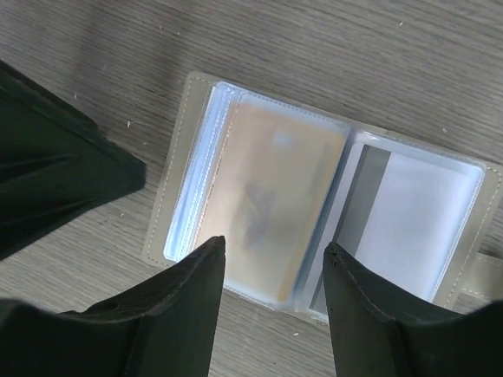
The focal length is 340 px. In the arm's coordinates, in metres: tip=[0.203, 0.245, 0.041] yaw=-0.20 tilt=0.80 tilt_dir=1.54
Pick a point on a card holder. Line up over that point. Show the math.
Card holder: pixel (282, 177)
Spot straight below the gripper: (280, 240)
Gap right in the picture ≈ 0.001 m
Gap up in the picture ≈ 0.032 m
Picture right, in the arm's axes = (cos(yaw), sin(yaw)) = (cos(-0.20), sin(-0.20)) = (0.980, -0.199)
Picture up, in the arm's axes = (-sin(yaw), cos(yaw)) = (0.199, 0.980)
Move = gap right × picture right + gap up × picture up = 0.001 × (0.980, -0.199) + 0.032 × (0.199, 0.980) = (0.007, 0.031) m
Target = tip + move = (0.203, 0.245) + (0.007, 0.031) = (0.210, 0.276) m
Length of the move = √(0.007² + 0.031²) = 0.032 m
Lined up before moving (within 0.02 m)? 0.032 ≥ 0.02, so no
